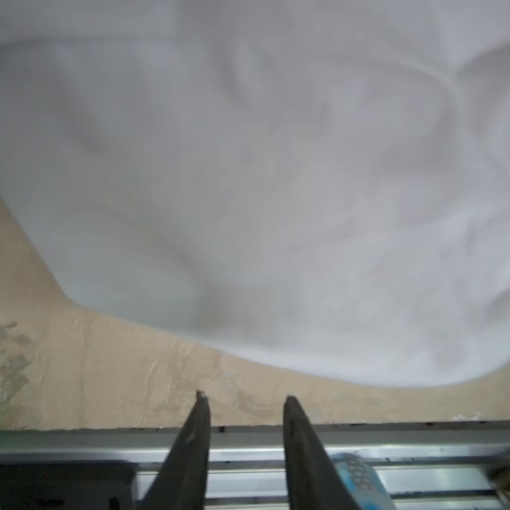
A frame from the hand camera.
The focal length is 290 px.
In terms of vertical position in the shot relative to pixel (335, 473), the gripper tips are further up.
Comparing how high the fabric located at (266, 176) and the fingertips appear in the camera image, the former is higher.
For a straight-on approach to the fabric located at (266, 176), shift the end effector 0.010 m right and 0.058 m up.
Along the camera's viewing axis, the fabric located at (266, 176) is 0.124 m out.
